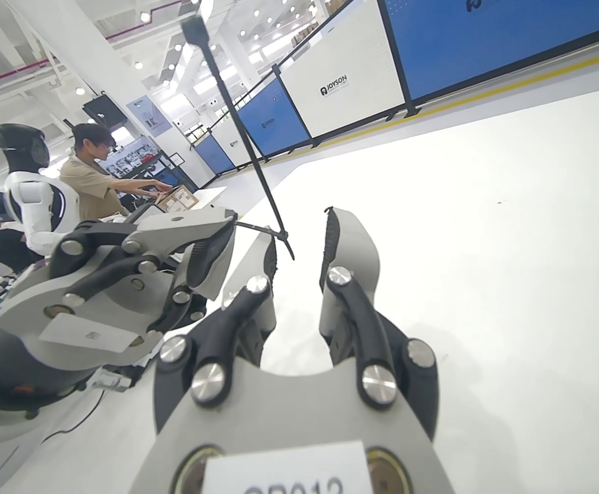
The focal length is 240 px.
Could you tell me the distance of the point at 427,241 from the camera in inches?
9.82

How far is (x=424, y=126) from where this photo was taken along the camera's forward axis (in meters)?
1.842

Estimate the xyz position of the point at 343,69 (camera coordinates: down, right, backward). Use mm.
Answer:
(-1890, 478, -2214)

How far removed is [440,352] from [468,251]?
0.343ft

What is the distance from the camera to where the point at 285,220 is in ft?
1.583

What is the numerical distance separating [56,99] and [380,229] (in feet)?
23.982

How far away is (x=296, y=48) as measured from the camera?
2.320m

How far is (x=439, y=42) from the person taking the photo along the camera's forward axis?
5.475 feet

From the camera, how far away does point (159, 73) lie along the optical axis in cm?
489.4

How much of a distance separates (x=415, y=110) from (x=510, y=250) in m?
2.581

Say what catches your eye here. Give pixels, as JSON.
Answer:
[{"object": "black zip tie", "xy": [239, 130]}]

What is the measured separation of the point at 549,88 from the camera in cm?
131.3

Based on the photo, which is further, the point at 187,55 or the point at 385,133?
the point at 187,55

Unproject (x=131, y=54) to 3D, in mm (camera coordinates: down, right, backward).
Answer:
(-4103, -3565, -4429)

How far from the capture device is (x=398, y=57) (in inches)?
74.61

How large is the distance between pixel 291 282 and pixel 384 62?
2.582m

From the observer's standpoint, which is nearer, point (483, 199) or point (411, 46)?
point (483, 199)
